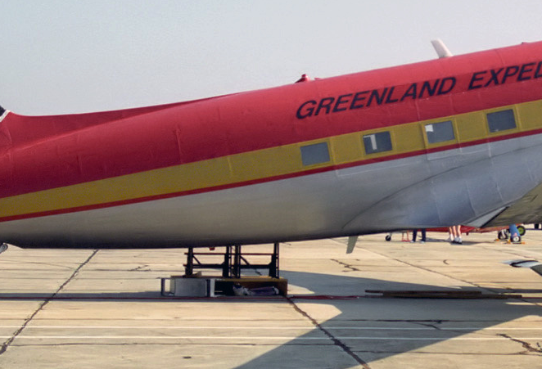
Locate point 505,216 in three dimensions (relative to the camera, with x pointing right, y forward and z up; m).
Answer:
(4.33, 17.58, -0.59)

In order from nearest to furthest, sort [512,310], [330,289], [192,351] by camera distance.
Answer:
[192,351], [512,310], [330,289]

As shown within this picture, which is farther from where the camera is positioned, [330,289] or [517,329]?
[330,289]

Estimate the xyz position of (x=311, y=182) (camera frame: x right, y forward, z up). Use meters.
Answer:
(0.77, 18.04, 0.03)

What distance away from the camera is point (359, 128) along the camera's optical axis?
18.1 metres

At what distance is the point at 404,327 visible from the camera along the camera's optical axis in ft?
51.1

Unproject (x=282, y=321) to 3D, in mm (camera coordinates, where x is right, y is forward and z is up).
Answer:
(202, 16325, -2278)

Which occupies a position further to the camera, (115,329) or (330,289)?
(330,289)

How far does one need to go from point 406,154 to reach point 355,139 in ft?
3.27

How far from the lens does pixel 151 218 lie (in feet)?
59.6

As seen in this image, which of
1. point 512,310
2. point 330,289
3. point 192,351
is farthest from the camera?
point 330,289

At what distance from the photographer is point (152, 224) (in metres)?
18.2

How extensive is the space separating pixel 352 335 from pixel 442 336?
1.37m

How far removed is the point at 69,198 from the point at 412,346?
298 inches

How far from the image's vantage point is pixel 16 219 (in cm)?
1839

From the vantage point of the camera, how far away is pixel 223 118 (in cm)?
1832

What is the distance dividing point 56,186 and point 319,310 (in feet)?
17.6

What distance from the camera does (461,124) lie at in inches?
707

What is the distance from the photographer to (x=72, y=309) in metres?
18.0

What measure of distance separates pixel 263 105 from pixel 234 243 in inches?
107

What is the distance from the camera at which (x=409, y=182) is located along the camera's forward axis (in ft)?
59.3

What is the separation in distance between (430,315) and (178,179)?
525cm

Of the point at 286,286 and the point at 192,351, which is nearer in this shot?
the point at 192,351
